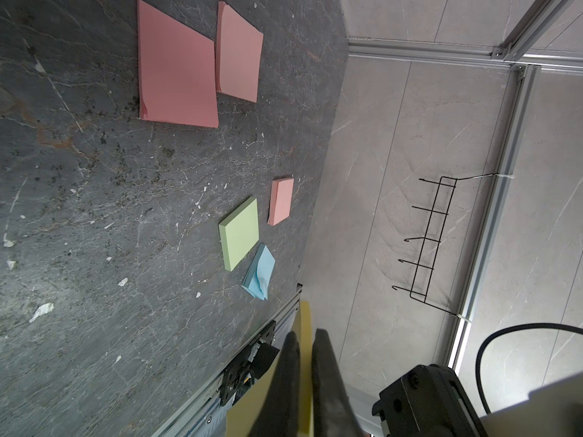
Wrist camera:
- I'd like to know how much farther the point at (190, 286) is than the point at (141, 232) from where the camera is.
- The gap is 79mm.
- Any idea how far the point at (347, 401) is from the point at (313, 370)?
- Around 16mm.
- Is the point at (526, 88) in front of the point at (313, 370), as seen from the camera?
- No
- Of the point at (153, 190) and the point at (347, 401), which has the smaller depth?
- That's the point at (347, 401).
- How far do you reckon the point at (153, 190) is from the point at (309, 140)?
- About 399mm, straight-line.
- What's the distance to the point at (309, 140) from the camera position?
- That's 557mm.
- How far from the point at (141, 232) is the point at (526, 88)?
- Straight line: 859mm.
